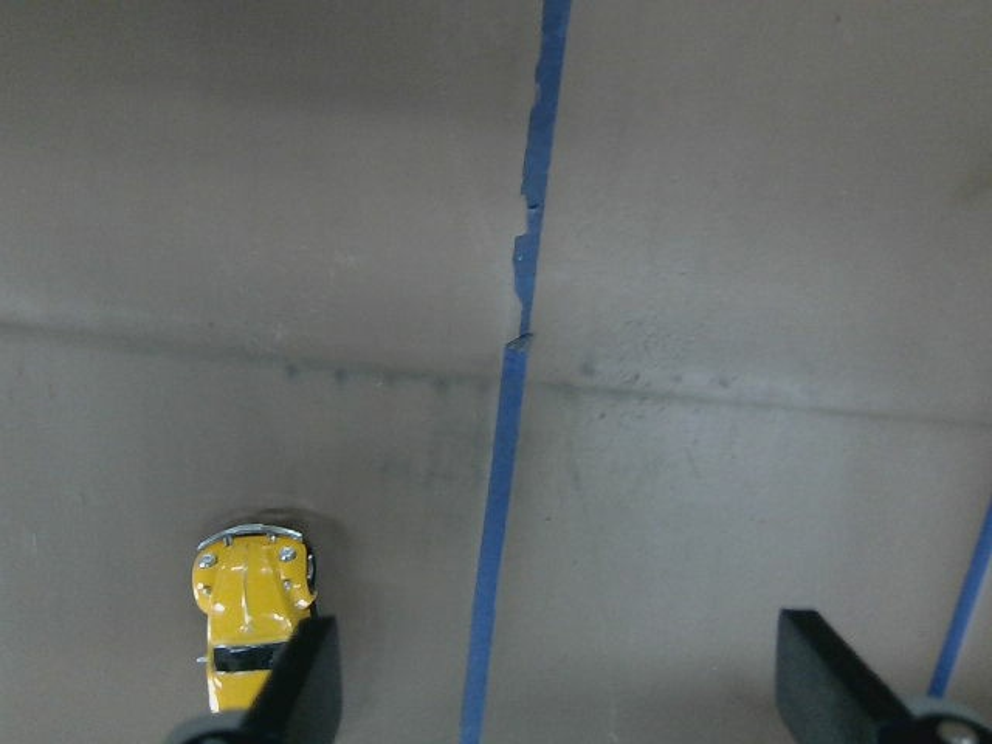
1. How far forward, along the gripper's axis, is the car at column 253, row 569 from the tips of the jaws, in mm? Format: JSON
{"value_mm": 132}
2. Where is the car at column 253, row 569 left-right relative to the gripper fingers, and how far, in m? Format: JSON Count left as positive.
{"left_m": 0.113}
